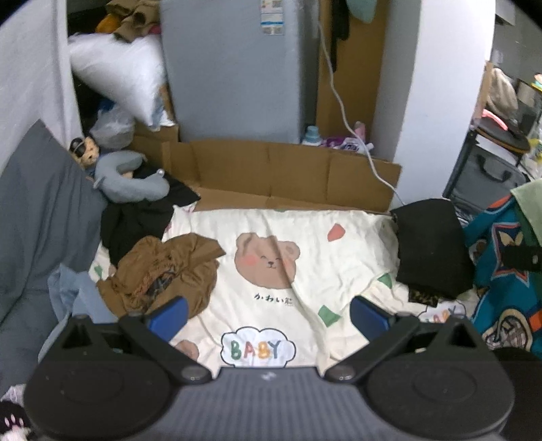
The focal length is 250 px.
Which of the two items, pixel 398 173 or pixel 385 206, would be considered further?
pixel 385 206

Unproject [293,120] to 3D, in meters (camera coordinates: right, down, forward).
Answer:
(0.082, -0.400, 0.780)

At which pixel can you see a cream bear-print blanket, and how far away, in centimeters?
(271,237), 78.0 centimeters

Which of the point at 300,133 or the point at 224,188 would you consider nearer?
the point at 300,133

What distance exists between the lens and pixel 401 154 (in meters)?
0.68

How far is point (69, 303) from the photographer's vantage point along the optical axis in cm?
48.1

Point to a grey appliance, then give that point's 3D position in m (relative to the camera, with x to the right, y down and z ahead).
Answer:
(237,68), at (-0.101, -0.539, 0.656)

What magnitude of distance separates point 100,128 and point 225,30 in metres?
0.54

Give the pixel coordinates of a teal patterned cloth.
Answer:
(498, 271)

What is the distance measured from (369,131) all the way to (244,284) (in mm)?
839

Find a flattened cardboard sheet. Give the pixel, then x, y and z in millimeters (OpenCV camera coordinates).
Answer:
(288, 173), at (66, -230, 858)

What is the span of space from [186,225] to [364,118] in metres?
0.83

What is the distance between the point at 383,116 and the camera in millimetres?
784

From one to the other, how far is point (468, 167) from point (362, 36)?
2.209 ft

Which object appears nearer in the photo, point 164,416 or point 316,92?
point 164,416

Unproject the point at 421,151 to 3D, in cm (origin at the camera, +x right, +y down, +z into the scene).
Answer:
(48.0, -27.9, 65.5)

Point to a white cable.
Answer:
(342, 109)

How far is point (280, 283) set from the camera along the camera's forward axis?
0.68 meters

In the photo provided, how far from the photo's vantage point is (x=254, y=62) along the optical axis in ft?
2.09

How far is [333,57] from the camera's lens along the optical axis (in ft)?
2.37

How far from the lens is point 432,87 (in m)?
0.49

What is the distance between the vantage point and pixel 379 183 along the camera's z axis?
0.77m

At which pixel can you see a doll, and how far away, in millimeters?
(86, 152), 685 millimeters
